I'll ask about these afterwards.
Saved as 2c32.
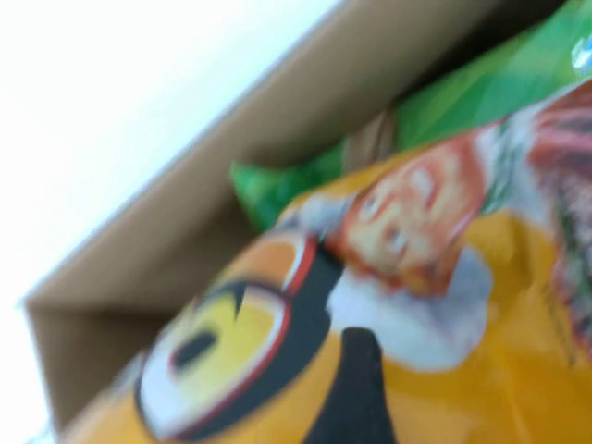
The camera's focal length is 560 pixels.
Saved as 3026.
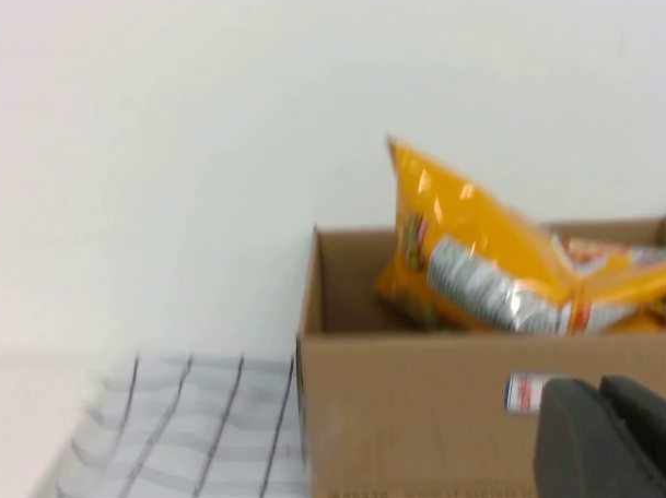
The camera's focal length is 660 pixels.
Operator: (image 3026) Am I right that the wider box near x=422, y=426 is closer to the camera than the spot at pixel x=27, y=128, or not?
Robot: Yep.
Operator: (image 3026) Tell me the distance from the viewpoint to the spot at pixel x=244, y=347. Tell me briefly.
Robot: Roughly 64.2 cm.
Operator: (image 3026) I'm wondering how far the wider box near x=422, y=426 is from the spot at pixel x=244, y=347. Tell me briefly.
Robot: 28.7 cm or so.
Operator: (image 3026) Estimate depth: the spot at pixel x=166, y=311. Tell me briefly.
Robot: Somewhere near 62.3 cm.
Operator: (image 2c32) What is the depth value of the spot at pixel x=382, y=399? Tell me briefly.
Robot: The depth is 8.4 cm.
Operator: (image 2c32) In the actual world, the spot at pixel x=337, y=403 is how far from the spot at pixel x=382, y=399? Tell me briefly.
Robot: I'd say 0.7 cm.
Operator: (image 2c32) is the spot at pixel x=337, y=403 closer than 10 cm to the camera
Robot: Yep.
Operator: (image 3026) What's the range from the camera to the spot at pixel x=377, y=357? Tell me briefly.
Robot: Roughly 37.0 cm.
